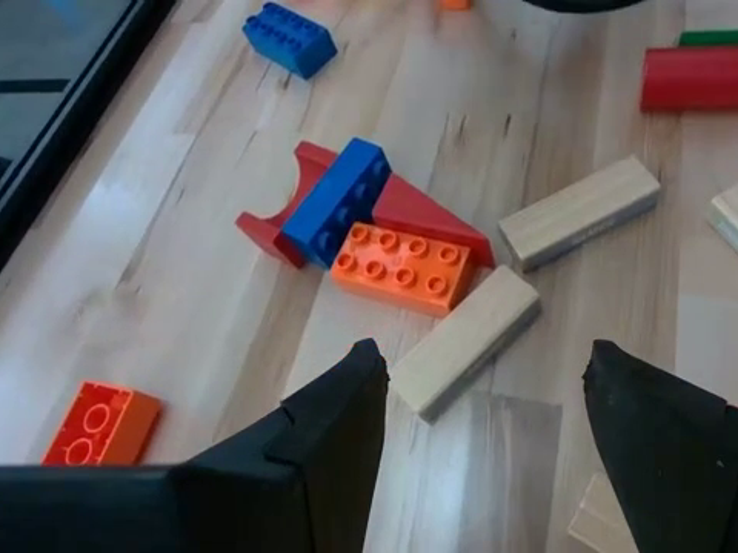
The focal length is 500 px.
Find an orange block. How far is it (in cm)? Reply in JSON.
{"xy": [408, 269], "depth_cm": 23.3}
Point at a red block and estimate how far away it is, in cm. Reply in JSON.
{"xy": [715, 77], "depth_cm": 24.6}
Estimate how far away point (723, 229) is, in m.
0.23
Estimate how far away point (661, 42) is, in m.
0.29
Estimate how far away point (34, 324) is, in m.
0.30
